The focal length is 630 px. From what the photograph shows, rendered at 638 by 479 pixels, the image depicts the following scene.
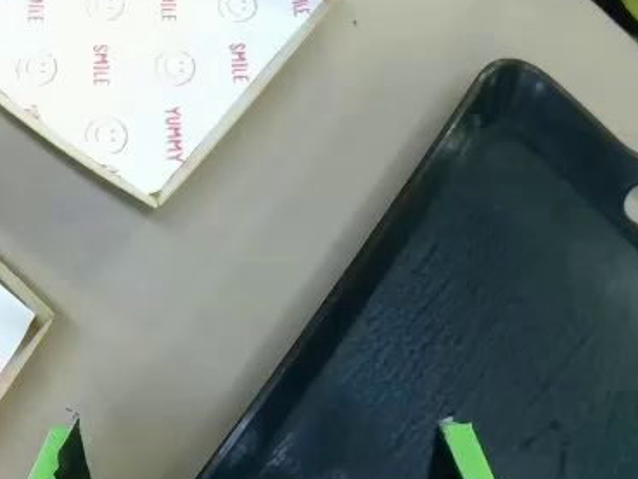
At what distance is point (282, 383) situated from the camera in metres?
0.228

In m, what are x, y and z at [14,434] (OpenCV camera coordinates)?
(-0.120, 0.078, 0.220)

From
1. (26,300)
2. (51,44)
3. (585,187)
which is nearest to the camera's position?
(26,300)

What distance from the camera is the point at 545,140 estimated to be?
0.983 ft

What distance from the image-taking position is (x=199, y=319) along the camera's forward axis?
0.814 feet

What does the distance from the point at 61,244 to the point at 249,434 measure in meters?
0.108

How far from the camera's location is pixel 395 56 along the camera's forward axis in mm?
296

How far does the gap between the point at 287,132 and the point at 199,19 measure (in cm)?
6.8

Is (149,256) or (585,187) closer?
(149,256)

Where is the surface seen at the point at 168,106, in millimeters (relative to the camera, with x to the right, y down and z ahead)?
(-64, -58, 262)

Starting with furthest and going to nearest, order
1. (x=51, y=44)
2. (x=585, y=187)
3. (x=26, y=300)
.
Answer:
(x=585, y=187)
(x=51, y=44)
(x=26, y=300)

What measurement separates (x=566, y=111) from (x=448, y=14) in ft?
0.258

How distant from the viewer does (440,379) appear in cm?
26.1

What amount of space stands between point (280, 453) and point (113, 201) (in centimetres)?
12.4

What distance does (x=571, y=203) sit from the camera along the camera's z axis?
0.982 ft

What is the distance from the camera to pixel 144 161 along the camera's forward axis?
255 millimetres

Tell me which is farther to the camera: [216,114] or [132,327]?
[216,114]

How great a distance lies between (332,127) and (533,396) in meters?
0.153

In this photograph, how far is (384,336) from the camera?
0.259m

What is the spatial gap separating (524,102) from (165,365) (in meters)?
0.206

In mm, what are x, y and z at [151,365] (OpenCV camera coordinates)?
(-66, 50, 239)

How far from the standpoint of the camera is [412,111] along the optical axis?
291mm

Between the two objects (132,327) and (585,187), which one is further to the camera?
(585,187)
